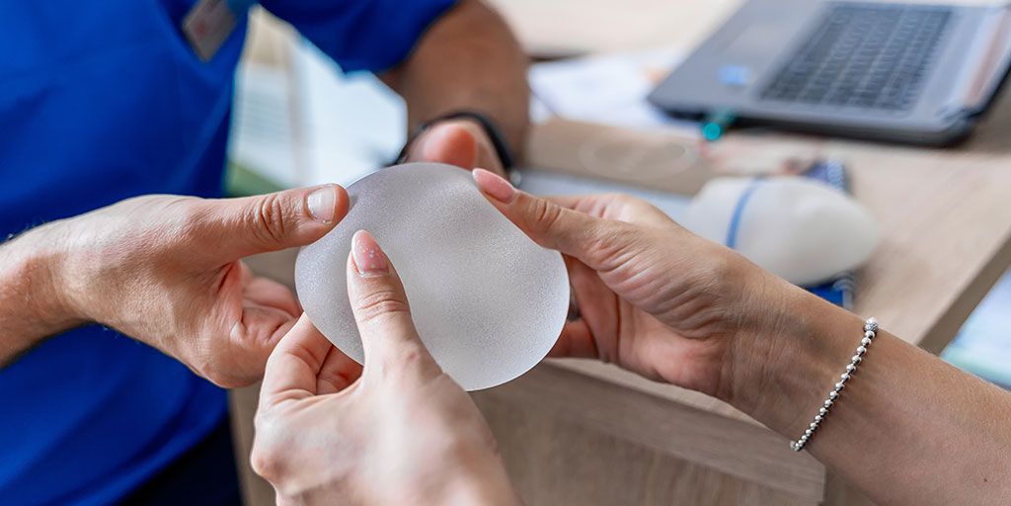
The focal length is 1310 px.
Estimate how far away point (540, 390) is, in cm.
60.3
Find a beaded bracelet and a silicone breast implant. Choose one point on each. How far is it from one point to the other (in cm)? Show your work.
Beaded bracelet: at (838, 385), depth ≈ 54.9 cm
Silicone breast implant: at (443, 275), depth ≈ 53.2 cm
Difference across the image ≈ 17.1 cm
Depth difference = 54.9 - 53.2 = 1.7 cm
Straight-line distance = sqrt(difference across the image^2 + depth difference^2) = sqrt(17.1^2 + 1.7^2) = 17.2 cm
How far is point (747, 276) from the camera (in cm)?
54.7
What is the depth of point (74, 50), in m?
0.67
